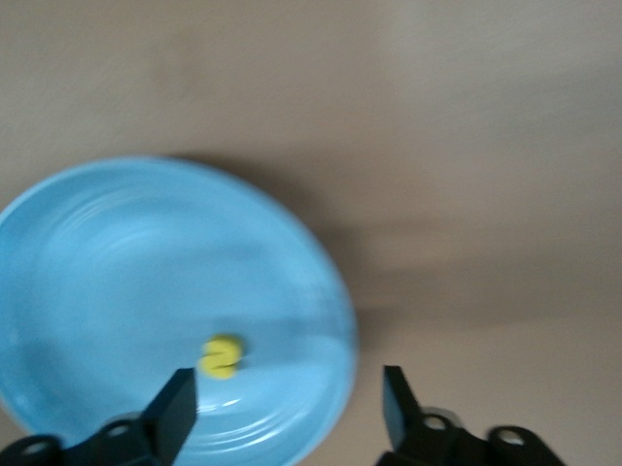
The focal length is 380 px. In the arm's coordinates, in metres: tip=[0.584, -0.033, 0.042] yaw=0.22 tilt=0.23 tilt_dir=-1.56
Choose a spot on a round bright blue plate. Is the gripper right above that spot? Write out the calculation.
Round bright blue plate: pixel (117, 262)
Where the gripper would land: (298, 327)
Error right in the image ~ -0.096 m
Error up in the image ~ 0.038 m
Image right, in the arm's axes = (cos(yaw), sin(yaw)) = (cos(0.22), sin(0.22)) = (0.976, 0.218)
Image up, in the arm's axes = (-sin(yaw), cos(yaw)) = (-0.218, 0.976)
Move = error right * image right + error up * image up = -0.096 * (0.976, 0.218) + 0.038 * (-0.218, 0.976) = (-0.102, 0.016) m
Goal = tip + move = (0.584, -0.033) + (-0.102, 0.016) = (0.482, -0.017) m
Length of the move = sqrt((-0.102)**2 + 0.016**2) = 0.103 m
Lined up (within 0.02 m)? 0.103 >= 0.02, so no
